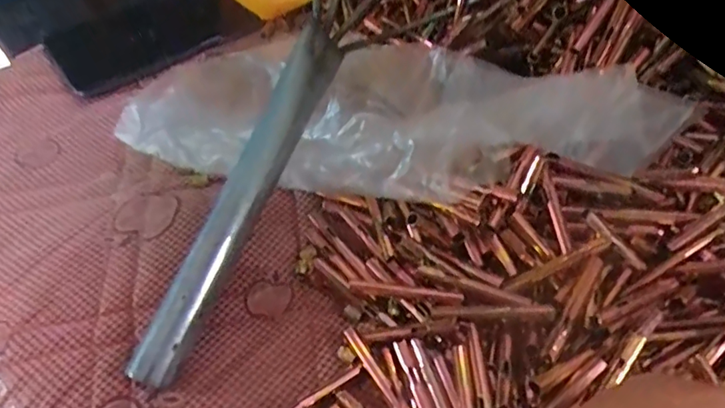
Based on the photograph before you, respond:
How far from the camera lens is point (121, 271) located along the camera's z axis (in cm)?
28.6

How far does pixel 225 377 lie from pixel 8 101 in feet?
0.853

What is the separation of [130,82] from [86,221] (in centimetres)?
12.0

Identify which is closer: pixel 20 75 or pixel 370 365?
pixel 370 365

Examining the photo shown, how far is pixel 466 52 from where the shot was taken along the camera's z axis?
33.8cm

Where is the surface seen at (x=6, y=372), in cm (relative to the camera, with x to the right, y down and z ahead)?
(-17.8, 8.4, 25.6)

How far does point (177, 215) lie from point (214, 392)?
11.0cm

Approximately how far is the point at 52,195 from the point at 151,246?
7.8cm

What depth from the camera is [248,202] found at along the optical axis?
0.880ft

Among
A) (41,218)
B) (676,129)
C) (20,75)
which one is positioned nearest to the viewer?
(676,129)

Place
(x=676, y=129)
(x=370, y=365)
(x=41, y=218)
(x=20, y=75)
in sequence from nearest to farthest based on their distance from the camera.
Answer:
(x=370, y=365)
(x=676, y=129)
(x=41, y=218)
(x=20, y=75)

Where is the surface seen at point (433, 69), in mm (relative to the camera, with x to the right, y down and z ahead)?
(46, -88, 336)

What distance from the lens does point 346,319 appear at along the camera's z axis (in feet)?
0.892

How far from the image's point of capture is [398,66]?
34.5 cm

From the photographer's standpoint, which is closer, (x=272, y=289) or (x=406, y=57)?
(x=272, y=289)

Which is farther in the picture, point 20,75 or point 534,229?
point 20,75

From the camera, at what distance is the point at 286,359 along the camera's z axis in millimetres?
261

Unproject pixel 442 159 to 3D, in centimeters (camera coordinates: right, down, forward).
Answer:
(4.3, -2.4, 27.8)

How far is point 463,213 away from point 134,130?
0.207 m

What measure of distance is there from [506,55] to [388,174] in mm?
130

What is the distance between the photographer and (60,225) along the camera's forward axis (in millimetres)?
306

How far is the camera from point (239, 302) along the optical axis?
282 millimetres

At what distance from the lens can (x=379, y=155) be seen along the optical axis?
283 millimetres
